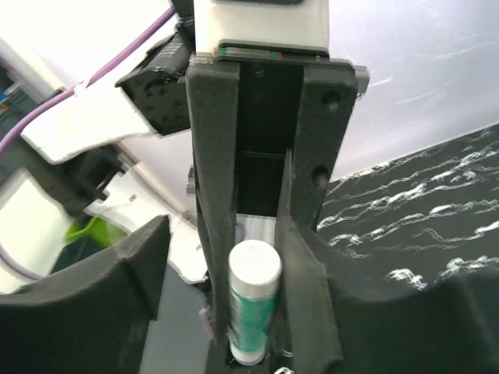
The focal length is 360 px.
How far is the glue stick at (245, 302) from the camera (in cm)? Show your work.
Actual size ~ 1.8 cm
Edge pixels: (230, 302), (274, 302)
Size in the image = 274 - 230 = 44 px
Distance = focal length * actual size / size in the image = 360 * 1.8 / 44 = 14.7 cm
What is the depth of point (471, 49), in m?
0.578
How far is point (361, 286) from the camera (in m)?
0.071
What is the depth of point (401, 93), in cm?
64.5
